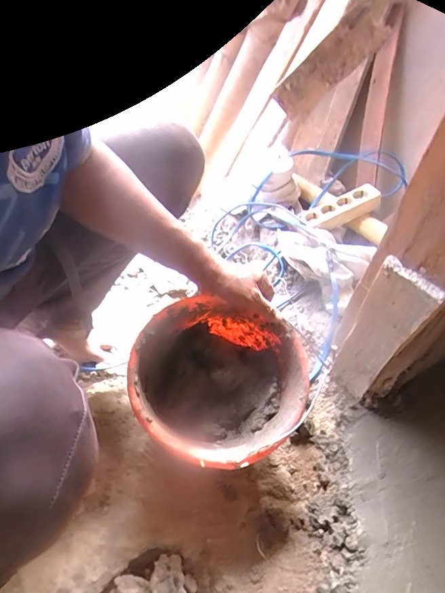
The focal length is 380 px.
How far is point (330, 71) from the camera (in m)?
0.882
